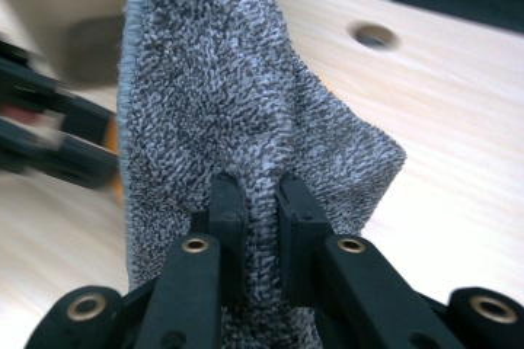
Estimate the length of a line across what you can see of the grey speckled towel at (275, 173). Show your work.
True span ≈ 10.4 cm
Opposite edges: (122, 173), (395, 173)
Apparent span = 395 − 122 = 273 px
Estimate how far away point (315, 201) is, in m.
0.085
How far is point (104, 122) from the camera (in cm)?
18.3
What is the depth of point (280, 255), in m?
0.087
